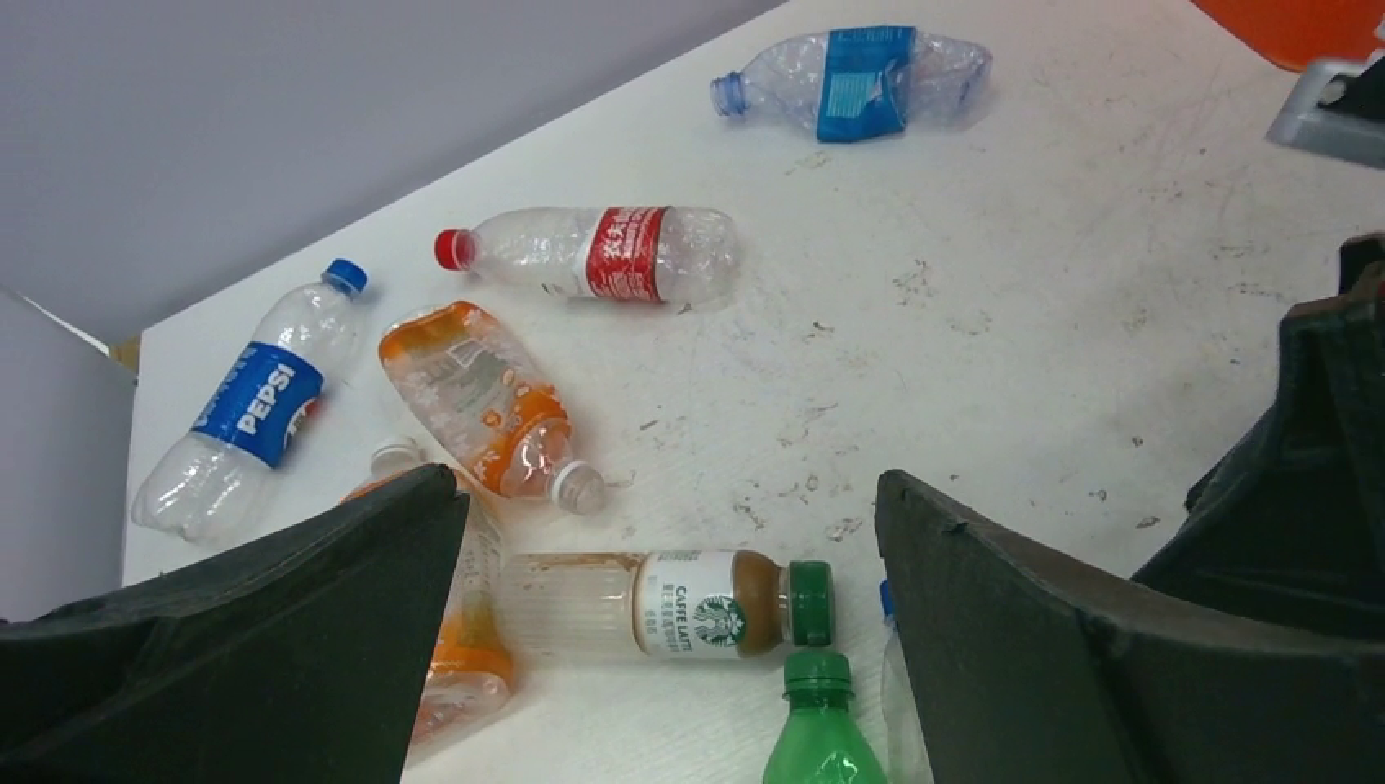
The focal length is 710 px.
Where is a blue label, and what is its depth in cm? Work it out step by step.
Position in the image: (252, 415)
Edges: (235, 445), (288, 351)
Size in the image = sqrt((288 - 235)^2 + (445 - 351)^2) = 108 px
Physical size: about 7.4 cm
Depth = focal length * physical size / size in the image = 710 * 7.4 / 108 = 48.6 cm
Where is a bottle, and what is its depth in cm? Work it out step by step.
Position in the image: (200, 497)
Edges: (175, 531), (364, 273)
Size in the image = sqrt((364 - 175)^2 + (531 - 273)^2) = 320 px
Physical size: about 22.9 cm
Depth = focal length * physical size / size in the image = 710 * 22.9 / 320 = 50.8 cm
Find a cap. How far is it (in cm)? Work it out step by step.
Position in the image: (810, 572)
Edges: (811, 561), (811, 644)
Size in the image = 644 - 561 = 83 px
Physical size: about 3.8 cm
Depth = focal length * physical size / size in the image = 710 * 3.8 / 83 = 32.5 cm
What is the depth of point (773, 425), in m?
0.429
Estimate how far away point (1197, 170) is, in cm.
44.1
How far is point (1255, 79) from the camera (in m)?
0.466
